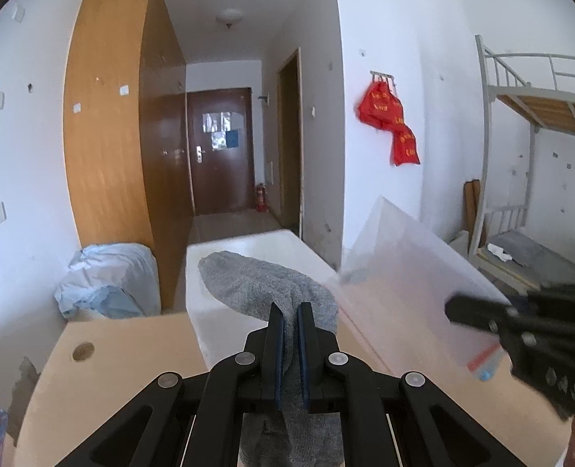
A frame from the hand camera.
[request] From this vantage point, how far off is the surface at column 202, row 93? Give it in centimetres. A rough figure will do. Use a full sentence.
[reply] The range from the camera to the surface at column 202, row 93 is 326cm.
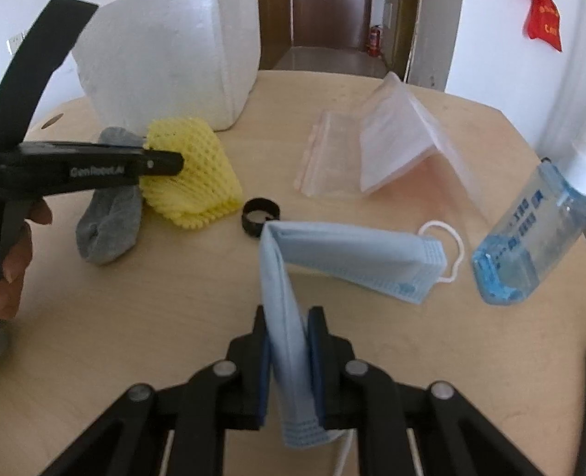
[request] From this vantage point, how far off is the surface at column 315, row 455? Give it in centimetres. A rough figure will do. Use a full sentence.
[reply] The range from the camera to the surface at column 315, row 455 is 10cm.
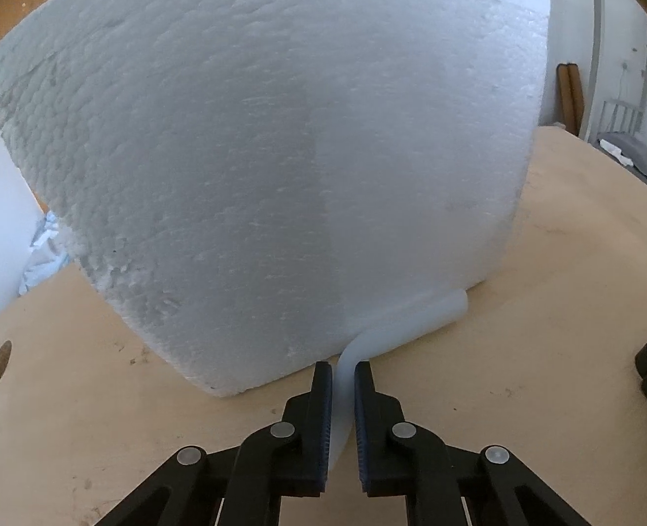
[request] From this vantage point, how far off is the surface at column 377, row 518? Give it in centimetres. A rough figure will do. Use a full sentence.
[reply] The range from the camera to the surface at column 377, row 518 is 8cm.
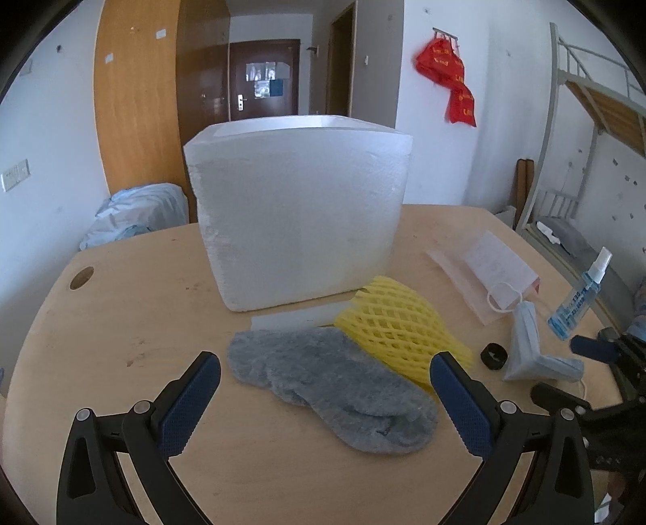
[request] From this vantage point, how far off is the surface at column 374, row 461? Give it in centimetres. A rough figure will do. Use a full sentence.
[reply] The range from the camera to the surface at column 374, row 461 is 13cm.
